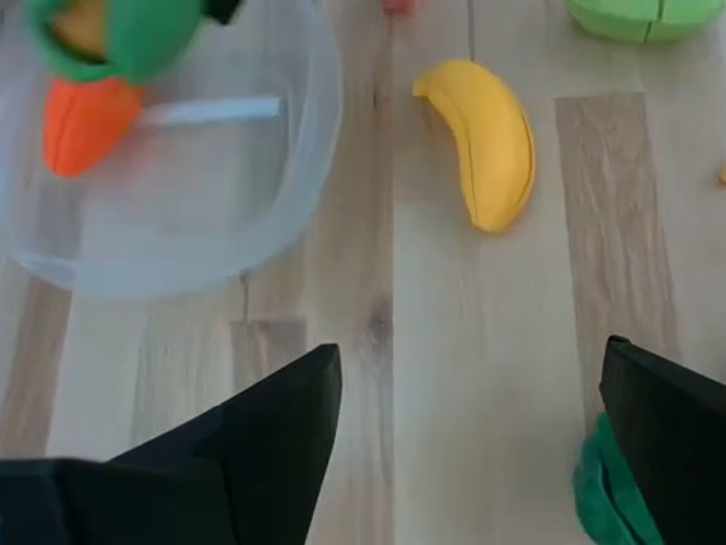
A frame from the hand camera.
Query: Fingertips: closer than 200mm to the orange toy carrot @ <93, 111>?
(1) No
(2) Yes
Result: 1
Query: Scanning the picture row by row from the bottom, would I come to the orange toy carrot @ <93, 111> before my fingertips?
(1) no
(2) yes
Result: 1
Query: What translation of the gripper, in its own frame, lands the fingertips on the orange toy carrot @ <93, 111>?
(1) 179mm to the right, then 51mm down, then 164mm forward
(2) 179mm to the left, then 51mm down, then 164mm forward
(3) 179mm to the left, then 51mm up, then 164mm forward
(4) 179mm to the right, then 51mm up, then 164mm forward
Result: 3
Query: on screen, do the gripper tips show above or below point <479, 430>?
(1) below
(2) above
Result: 2
